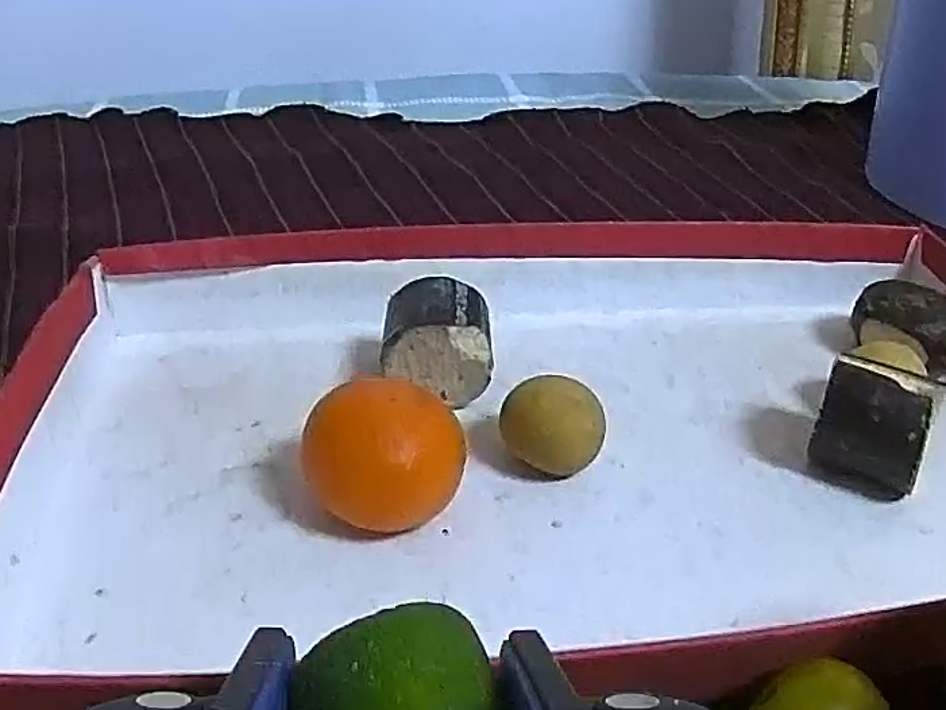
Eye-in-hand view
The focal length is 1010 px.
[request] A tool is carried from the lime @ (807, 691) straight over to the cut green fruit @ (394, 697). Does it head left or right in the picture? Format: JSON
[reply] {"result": "left"}
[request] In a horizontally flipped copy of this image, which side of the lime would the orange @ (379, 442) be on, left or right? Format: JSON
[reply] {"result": "right"}
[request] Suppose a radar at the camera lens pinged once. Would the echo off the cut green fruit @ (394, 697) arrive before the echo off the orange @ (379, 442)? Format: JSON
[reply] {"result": "yes"}
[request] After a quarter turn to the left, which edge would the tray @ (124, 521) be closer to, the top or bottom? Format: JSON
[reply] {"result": "bottom"}
